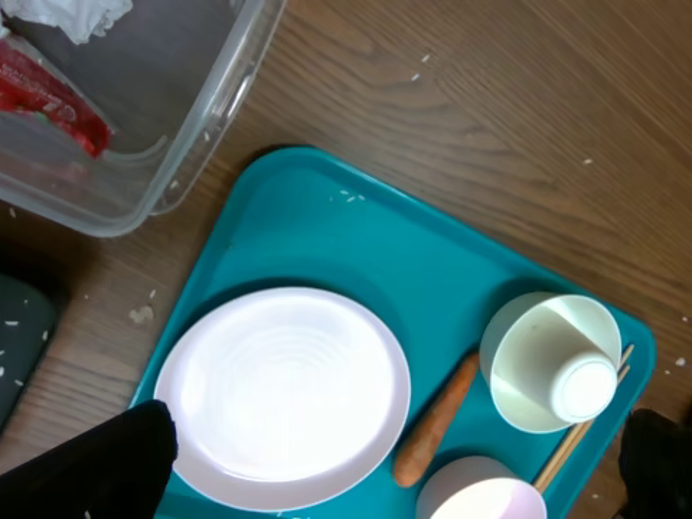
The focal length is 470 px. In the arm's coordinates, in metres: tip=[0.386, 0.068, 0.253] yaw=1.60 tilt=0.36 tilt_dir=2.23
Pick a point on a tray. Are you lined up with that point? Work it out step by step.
Tray: at (319, 228)
Going straight down, the gripper lands at: (295, 221)
Gap right in the image ≈ 0.017 m
Gap up in the image ≈ -0.006 m
Image right, in the arm's axes = (cos(yaw), sin(yaw)) = (cos(1.60), sin(1.60)) = (-0.029, 1.000)
Image up, in the arm's axes = (-sin(yaw), cos(yaw)) = (-1.000, -0.029)
Move = gap right × image right + gap up × image up = 0.017 × (-0.029, 1.000) + (-0.006) × (-1.000, -0.029) = (0.006, 0.017) m
New position = tip + move = (0.386, 0.068) + (0.006, 0.017) = (0.392, 0.085) m
Distance to move = √(0.006² + 0.017²) = 0.018 m
Lined up (within 0.02 m)? 0.018 < 0.02, so yes
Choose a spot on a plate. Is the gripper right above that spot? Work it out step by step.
Plate: at (284, 387)
Going straight down, the gripper lands at: (295, 221)
Gap right in the image ≈ -0.015 m
Gap up in the image ≈ -0.129 m
Image right, in the arm's axes = (cos(yaw), sin(yaw)) = (cos(1.60), sin(1.60)) = (-0.029, 1.000)
Image up, in the arm's axes = (-sin(yaw), cos(yaw)) = (-1.000, -0.029)
Move = gap right × image right + gap up × image up = -0.015 × (-0.029, 1.000) + (-0.129) × (-1.000, -0.029) = (0.129, -0.011) m
New position = tip + move = (0.386, 0.068) + (0.129, -0.011) = (0.515, 0.057) m
Distance to move = √(0.129² + (-0.011)²) = 0.129 m
Lined up (within 0.02 m)? 0.129 ≥ 0.02, so no
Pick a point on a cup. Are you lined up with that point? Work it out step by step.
Cup: at (549, 339)
Going straight down, the gripper lands at: (295, 221)
Gap right in the image ≈ 0.178 m
Gap up in the image ≈ -0.087 m
Image right, in the arm's axes = (cos(yaw), sin(yaw)) = (cos(1.60), sin(1.60)) = (-0.029, 1.000)
Image up, in the arm's axes = (-sin(yaw), cos(yaw)) = (-1.000, -0.029)
Move = gap right × image right + gap up × image up = 0.178 × (-0.029, 1.000) + (-0.087) × (-1.000, -0.029) = (0.082, 0.181) m
New position = tip + move = (0.386, 0.068) + (0.082, 0.181) = (0.468, 0.249) m
Distance to move = √(0.082² + 0.181²) = 0.199 m
Lined up (within 0.02 m)? 0.199 ≥ 0.02, so no
